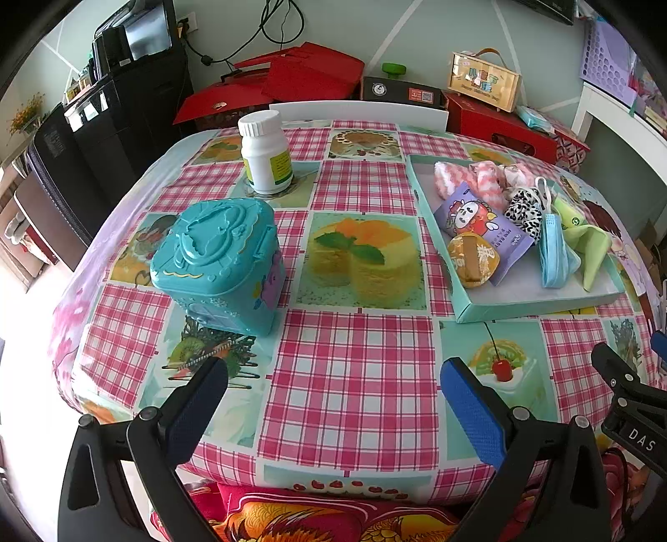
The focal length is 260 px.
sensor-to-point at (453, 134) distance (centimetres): 41.6
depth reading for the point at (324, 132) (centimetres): 40.3
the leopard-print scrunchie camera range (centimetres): 20.4
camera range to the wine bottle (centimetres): not in view
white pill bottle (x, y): (267, 152)
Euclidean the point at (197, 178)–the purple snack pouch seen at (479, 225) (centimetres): 39.9
